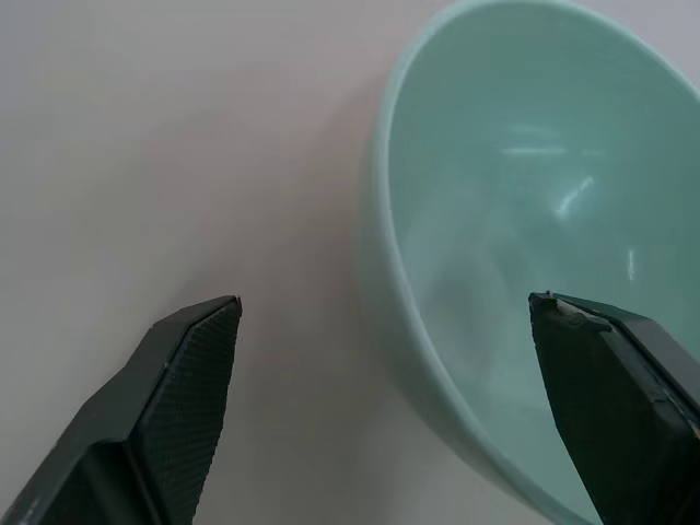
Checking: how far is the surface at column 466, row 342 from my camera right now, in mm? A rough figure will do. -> 130
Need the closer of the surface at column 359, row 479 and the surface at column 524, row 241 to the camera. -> surface at column 359, row 479
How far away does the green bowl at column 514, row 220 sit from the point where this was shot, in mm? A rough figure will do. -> 148
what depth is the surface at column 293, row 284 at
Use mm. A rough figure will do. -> 127
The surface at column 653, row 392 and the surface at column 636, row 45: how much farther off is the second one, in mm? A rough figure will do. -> 69
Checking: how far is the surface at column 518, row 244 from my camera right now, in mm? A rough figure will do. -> 147
